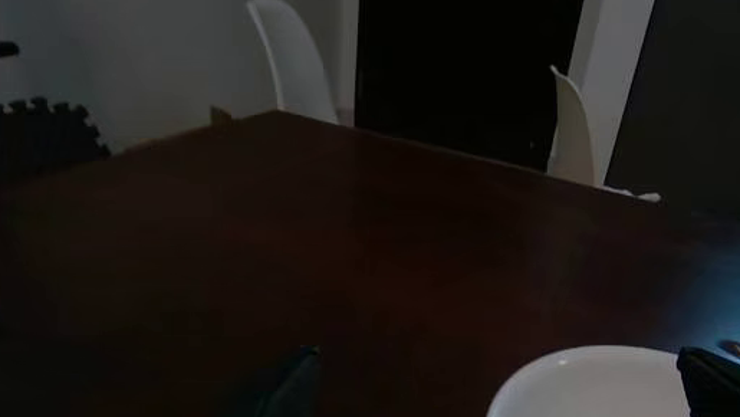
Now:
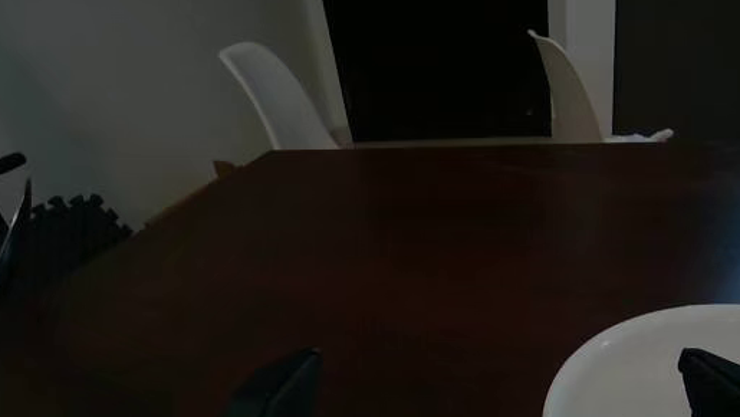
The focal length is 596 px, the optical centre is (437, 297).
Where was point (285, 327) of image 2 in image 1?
[256, 277]
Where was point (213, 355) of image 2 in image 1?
[179, 286]
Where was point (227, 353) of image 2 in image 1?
[194, 287]
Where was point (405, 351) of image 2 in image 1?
[368, 328]
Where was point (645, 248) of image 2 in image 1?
[613, 291]
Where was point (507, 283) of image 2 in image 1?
[478, 291]
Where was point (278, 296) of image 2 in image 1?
[255, 247]
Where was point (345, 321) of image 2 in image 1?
[316, 286]
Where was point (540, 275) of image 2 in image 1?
[511, 291]
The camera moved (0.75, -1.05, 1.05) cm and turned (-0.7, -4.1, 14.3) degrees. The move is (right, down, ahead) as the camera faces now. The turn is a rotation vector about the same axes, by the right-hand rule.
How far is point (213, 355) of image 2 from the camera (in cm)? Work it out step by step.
Same point in image 1: (179, 286)
Lens distortion: small
Corrected for the turn = (179, 286) rotated by (0.7, 4.1, -14.3) degrees = (232, 336)
Shift in x = 232 − 213 = 19 px
Pixels from centre = 232 − 437 = -205 px
Depth = (focal length × move right − pixels from centre × move ahead) ÷ shift = (596 × 0.75 − (-205) × 1.05) ÷ 19 = (447 − (-215.25)) ÷ 19 = 662.25 ÷ 19 = 34.9 cm
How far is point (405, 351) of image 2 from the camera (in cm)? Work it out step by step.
Same point in image 1: (368, 328)
Lens distortion: small
Corrected for the turn = (368, 328) rotated by (0.7, 4.1, -14.3) degrees = (419, 331)
Shift in y = 331 − 351 = -20 px
Pixels from centre = 331 − 297 = 34 px
Depth = (focal length × move down − pixels from centre × move ahead) ÷ shift = (596 × (-1.05) − 34 × 1.05) ÷ (-20) = (-625.8 − 35.7) ÷ (-20) = -661.5 ÷ (-20) = 33.1 cm
